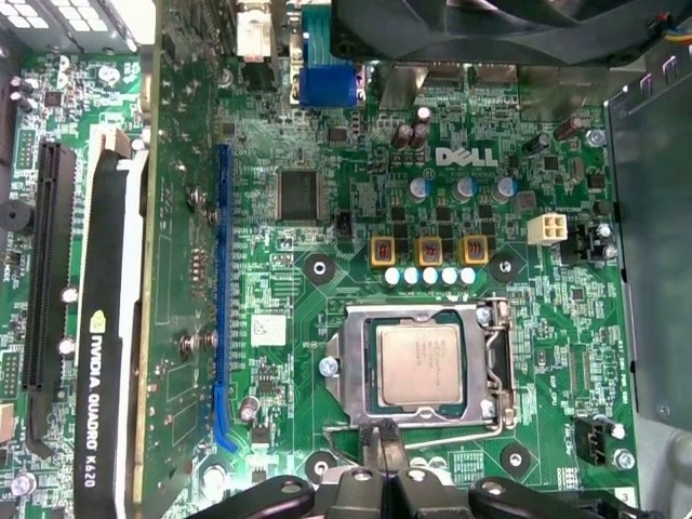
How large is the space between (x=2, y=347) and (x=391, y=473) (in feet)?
0.48

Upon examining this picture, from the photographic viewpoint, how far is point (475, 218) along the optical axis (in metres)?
0.18

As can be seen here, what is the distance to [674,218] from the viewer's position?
0.16 meters

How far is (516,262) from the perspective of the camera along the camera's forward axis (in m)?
0.17

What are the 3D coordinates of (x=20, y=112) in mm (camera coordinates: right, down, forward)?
(-129, -60, 167)

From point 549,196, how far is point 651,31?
72 mm

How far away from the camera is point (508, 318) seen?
0.17 metres

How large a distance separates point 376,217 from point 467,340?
0.196 feet

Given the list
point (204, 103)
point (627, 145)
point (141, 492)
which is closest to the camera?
point (141, 492)

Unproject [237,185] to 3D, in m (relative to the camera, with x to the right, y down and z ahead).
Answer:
(-0.043, -0.032, 0.170)

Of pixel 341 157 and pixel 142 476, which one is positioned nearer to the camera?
pixel 142 476

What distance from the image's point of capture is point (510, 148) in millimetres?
181

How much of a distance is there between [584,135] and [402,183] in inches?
3.33

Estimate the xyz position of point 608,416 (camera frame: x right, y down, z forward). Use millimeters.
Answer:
(105, 61, 170)

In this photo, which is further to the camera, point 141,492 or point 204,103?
point 204,103

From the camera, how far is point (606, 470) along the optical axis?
0.17 metres

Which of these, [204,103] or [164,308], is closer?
[164,308]

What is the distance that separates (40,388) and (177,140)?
10.2cm

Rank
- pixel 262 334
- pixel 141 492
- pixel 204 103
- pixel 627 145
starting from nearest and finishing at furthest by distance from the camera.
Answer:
pixel 141 492
pixel 204 103
pixel 262 334
pixel 627 145

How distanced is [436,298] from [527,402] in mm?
55

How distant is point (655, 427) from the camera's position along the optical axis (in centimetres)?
18.0

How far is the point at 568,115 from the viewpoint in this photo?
0.18 meters

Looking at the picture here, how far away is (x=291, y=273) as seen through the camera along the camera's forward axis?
0.550ft
